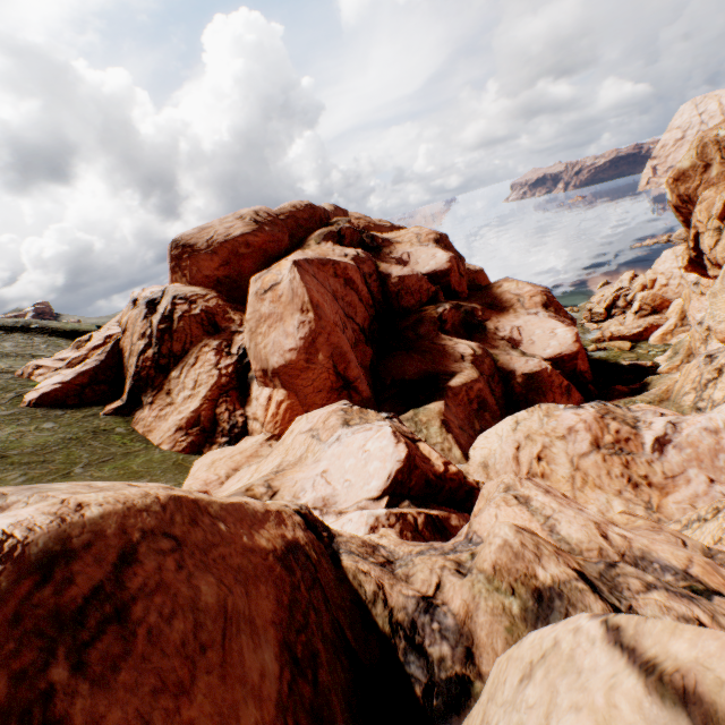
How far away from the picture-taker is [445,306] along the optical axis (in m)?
35.5

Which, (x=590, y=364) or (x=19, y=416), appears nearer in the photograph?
(x=19, y=416)

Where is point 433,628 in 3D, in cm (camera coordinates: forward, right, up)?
(312, 61, -228)

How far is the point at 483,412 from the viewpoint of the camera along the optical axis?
2731 cm

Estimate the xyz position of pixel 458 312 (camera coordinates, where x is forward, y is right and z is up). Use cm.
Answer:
(3631, 959, 505)

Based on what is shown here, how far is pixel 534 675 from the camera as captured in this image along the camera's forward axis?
5.37 ft

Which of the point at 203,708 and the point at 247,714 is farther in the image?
the point at 247,714

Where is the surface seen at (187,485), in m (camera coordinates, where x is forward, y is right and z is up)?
(21.50, -10.38, -7.29)

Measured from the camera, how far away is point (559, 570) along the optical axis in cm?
307

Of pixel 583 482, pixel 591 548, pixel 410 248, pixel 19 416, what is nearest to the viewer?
pixel 591 548

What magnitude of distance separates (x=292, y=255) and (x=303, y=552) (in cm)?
3428

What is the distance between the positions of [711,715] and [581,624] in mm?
718

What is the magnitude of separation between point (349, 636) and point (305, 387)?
76.2 feet

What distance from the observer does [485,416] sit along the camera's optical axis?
27500 mm

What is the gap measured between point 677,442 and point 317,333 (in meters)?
20.0

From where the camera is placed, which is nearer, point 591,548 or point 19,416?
point 591,548

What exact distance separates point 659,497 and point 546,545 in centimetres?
1615

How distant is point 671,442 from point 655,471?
5.49ft

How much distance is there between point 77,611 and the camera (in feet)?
4.99

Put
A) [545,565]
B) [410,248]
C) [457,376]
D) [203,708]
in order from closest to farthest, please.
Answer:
[203,708] → [545,565] → [457,376] → [410,248]

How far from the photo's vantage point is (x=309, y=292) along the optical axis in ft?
83.5

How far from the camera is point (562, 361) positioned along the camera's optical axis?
3434cm

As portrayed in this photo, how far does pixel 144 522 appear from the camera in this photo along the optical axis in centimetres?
206
